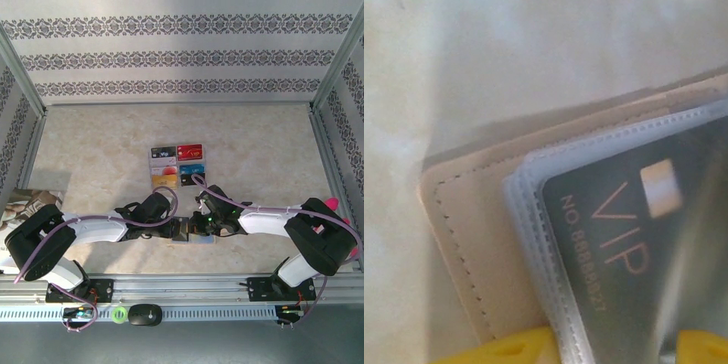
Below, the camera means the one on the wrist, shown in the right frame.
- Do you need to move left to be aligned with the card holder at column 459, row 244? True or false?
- True
